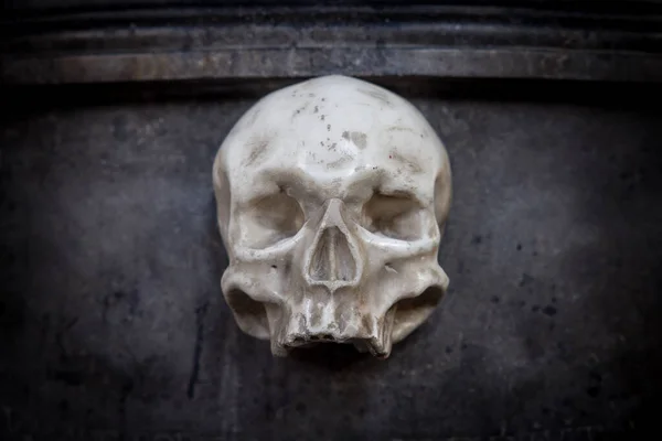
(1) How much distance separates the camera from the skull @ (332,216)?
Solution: Approx. 73.0 centimetres.
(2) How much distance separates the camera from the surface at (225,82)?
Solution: Approx. 87.8 centimetres.
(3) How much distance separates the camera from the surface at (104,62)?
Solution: Approx. 88.1 centimetres.
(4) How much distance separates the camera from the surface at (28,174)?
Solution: Approx. 90.1 centimetres.
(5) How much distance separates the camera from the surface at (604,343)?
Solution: Approx. 86.8 centimetres.
